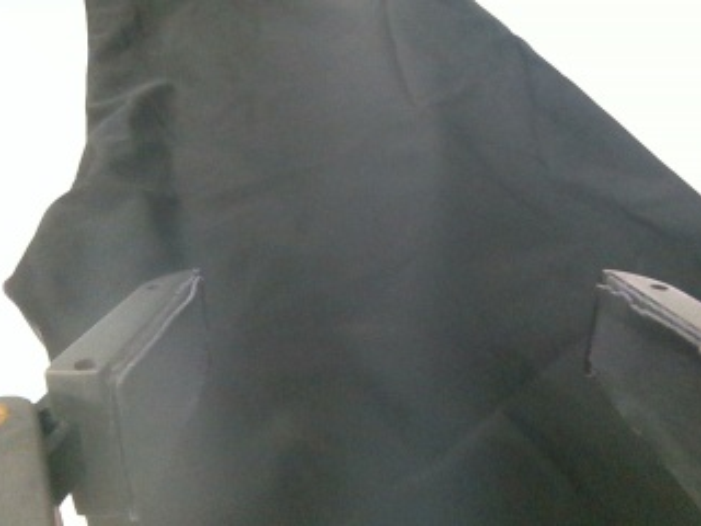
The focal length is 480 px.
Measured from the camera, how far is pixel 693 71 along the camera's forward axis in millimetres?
197

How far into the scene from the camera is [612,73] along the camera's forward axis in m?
0.202

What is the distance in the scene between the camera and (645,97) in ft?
0.627

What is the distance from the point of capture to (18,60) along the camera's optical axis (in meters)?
0.263

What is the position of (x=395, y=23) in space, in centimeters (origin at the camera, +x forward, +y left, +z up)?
(23.7, -2.2, 12.0)

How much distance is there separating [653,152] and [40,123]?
0.878ft

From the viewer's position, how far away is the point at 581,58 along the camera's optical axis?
21.0 centimetres

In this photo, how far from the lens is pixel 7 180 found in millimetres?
208

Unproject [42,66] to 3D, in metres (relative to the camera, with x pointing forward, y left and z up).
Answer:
(0.257, 0.167, 0.106)

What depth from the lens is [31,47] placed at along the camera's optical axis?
0.887 ft

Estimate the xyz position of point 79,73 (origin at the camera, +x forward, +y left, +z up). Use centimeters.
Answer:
(25.0, 14.2, 10.0)

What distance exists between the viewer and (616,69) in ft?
0.666

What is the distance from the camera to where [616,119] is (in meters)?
0.185
